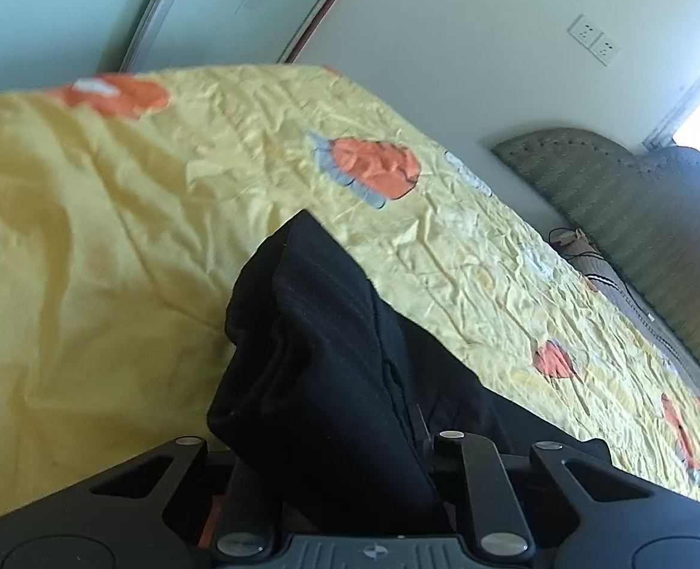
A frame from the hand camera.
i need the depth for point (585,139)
The camera is 1259 mm from point (585,139).
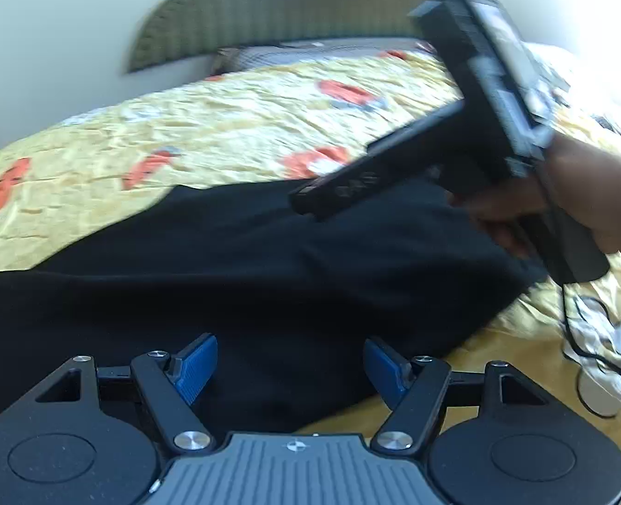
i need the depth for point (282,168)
The camera is 340 mm from point (282,168).
